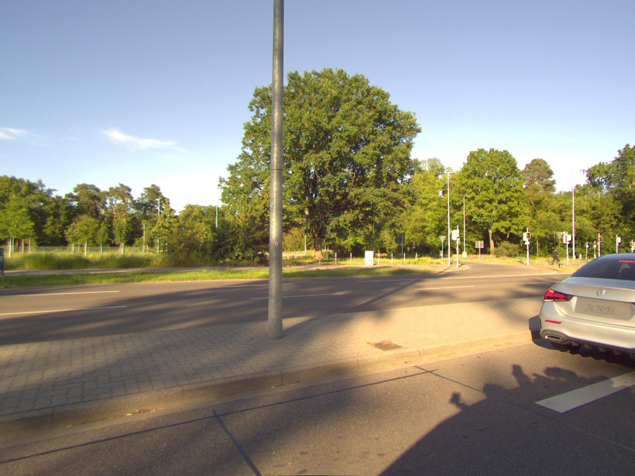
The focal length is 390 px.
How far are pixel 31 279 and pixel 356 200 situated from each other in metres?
34.6

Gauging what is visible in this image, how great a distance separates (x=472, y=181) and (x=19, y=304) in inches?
3061

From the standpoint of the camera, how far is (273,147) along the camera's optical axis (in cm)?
552

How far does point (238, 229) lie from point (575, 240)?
75.9 meters

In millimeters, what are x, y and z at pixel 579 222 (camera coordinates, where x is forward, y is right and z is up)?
(71226, 47596, 2690)

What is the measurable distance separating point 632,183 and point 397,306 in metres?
92.5

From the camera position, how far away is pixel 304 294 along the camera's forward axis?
35.6ft

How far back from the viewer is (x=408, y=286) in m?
13.3

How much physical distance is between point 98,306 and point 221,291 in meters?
3.52

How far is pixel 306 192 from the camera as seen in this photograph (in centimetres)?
4348

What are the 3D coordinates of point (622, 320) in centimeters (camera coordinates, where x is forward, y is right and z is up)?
(417, 325, -84)

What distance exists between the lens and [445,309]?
25.7 feet

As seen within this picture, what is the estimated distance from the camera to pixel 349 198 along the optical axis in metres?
42.9

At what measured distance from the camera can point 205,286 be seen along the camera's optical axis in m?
12.2

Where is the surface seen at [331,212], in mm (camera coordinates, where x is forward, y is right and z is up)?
(47750, 1741, 3017)

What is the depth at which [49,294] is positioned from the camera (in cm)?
1013

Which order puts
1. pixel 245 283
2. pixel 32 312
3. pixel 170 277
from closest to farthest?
pixel 32 312 < pixel 245 283 < pixel 170 277

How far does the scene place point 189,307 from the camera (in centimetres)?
847

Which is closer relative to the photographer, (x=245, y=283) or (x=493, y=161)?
(x=245, y=283)

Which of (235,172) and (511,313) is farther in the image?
(235,172)

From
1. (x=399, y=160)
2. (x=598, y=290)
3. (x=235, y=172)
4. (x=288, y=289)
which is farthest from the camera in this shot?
(x=235, y=172)

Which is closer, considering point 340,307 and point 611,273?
point 611,273

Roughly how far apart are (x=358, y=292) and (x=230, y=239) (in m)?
16.4
